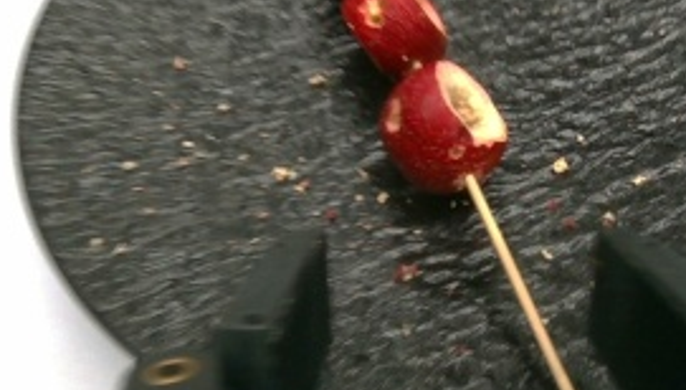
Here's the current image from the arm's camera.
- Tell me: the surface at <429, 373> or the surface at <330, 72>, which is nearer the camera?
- the surface at <429, 373>
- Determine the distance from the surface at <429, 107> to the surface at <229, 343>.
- 6.6cm
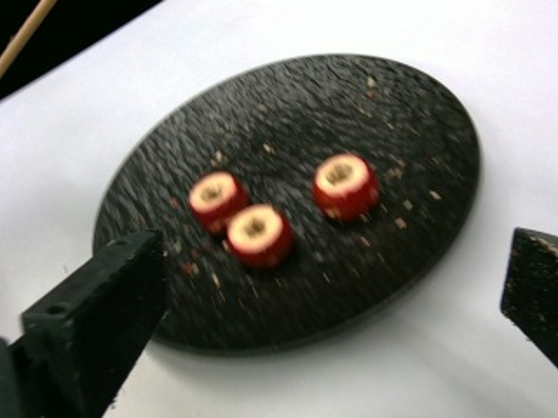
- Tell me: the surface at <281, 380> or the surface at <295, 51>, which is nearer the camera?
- the surface at <281, 380>
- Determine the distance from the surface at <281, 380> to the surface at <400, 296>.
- 6.1cm
